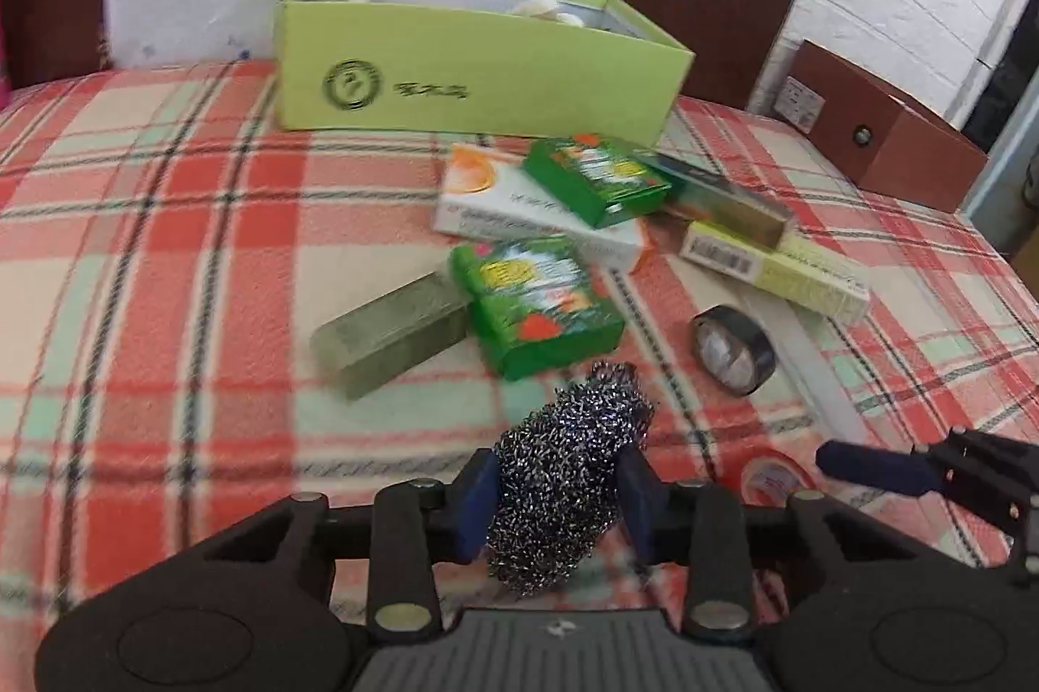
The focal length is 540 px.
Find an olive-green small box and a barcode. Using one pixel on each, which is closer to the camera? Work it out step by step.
Olive-green small box: pixel (377, 341), depth ≈ 18.8 cm
Barcode: pixel (718, 253), depth ≈ 30.5 cm
Comparison: 18.8 < 30.5
Closer to the camera: olive-green small box
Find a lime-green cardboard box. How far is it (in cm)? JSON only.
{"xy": [424, 58], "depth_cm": 29.2}
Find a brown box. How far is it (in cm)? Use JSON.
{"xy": [886, 142], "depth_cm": 47.2}
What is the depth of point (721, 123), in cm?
50.1
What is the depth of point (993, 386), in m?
0.350
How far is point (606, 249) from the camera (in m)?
0.281
